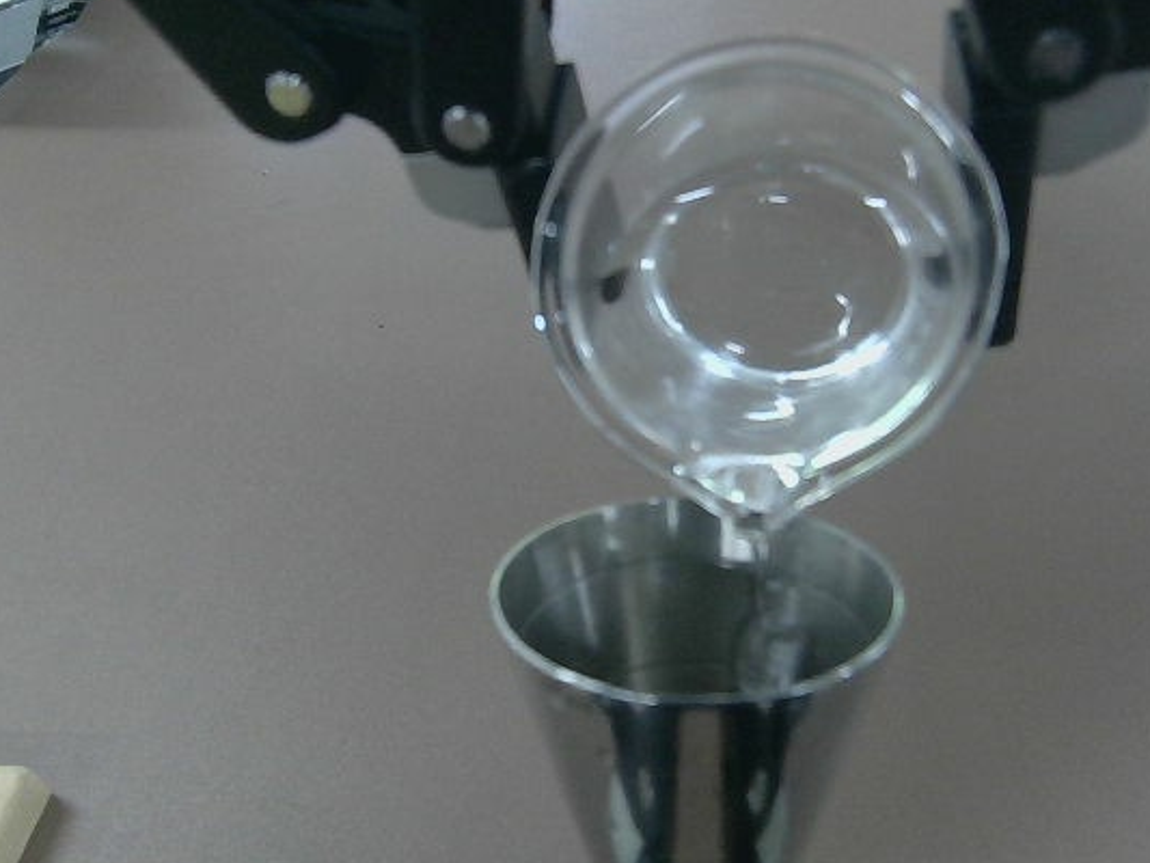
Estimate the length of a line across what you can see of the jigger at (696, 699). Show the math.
True span ≈ 3.6 cm
Edges: (531, 699), (857, 699)
Span in the image = 857 − 531 = 326 px
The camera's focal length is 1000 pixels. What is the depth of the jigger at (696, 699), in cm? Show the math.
Depth = focal length × true span / span in the image = 1000 × 3.6 / 326 = 11.0 cm
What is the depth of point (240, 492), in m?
0.394
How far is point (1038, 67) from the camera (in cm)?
10.5
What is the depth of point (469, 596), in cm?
34.9
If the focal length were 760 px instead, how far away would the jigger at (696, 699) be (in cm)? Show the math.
Depth = focal length × true span / span in the image = 760 × 3.6 / 326 = 8.4 cm
